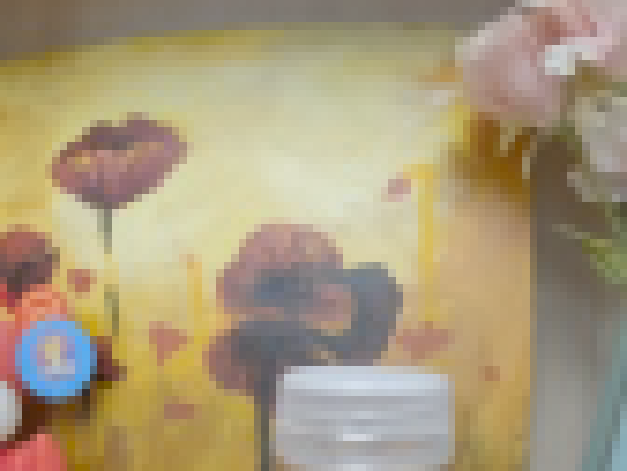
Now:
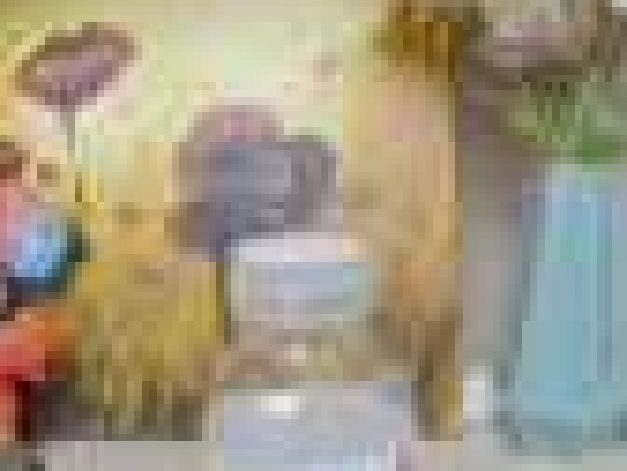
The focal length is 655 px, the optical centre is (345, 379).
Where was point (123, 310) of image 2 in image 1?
[152, 444]
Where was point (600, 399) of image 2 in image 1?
out of view
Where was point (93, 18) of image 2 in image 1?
[141, 109]
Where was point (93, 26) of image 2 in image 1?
[140, 118]
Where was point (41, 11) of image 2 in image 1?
[85, 94]
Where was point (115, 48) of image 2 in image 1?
[163, 147]
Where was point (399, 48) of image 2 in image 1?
[477, 172]
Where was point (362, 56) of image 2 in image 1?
[436, 178]
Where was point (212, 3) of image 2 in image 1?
[273, 105]
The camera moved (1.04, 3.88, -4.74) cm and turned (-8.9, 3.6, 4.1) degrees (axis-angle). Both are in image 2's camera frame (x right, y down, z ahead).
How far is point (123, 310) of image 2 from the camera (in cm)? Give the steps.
Same point in image 1: (152, 444)
Lens distortion: too large to triangulate
Depth ≈ 46.8 cm
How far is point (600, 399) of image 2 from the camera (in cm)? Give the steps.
Same point in image 1: out of view, so can't triangulate
Depth ≈ 41.4 cm
